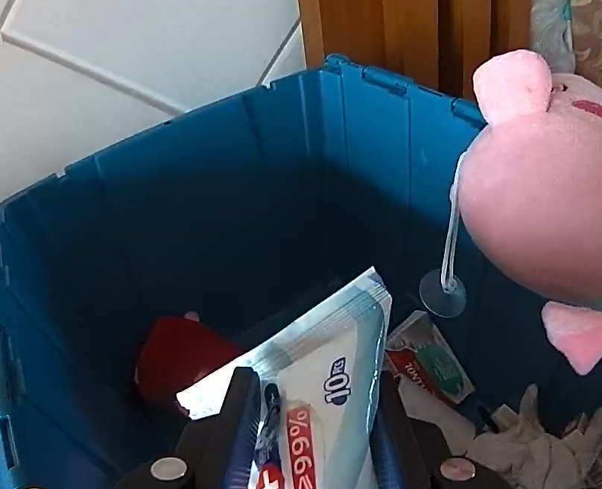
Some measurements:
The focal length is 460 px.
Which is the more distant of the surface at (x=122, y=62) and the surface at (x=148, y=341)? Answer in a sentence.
Of the surface at (x=122, y=62) and the surface at (x=148, y=341), the camera is farther from the surface at (x=122, y=62).
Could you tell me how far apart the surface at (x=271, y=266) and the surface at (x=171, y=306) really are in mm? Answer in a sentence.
Measured in 3D, the distance from the surface at (x=271, y=266) to the surface at (x=171, y=306) is 128 millimeters.
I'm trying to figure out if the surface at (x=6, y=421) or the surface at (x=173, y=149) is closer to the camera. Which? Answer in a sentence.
Between the surface at (x=6, y=421) and the surface at (x=173, y=149), the one more in the foreground is the surface at (x=6, y=421).
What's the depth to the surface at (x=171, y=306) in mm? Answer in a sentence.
The estimated depth of the surface at (x=171, y=306) from the camera is 484 millimeters.
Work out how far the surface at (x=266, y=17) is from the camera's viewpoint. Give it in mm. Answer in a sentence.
Measured from the camera, the surface at (x=266, y=17) is 658 millimeters away.
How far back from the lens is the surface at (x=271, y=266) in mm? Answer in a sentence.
From the viewpoint of this photo, the surface at (x=271, y=266) is 542 millimeters away.
